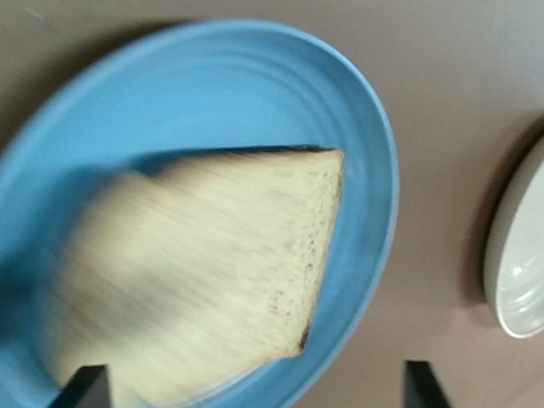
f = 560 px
Give the pixel coordinates of the bread.
Answer:
204,274
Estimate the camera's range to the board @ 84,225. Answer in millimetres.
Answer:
Board not visible
For the log: distance between the point at 0,290 and the point at 106,268? Answer in millimetres.
Answer:
34
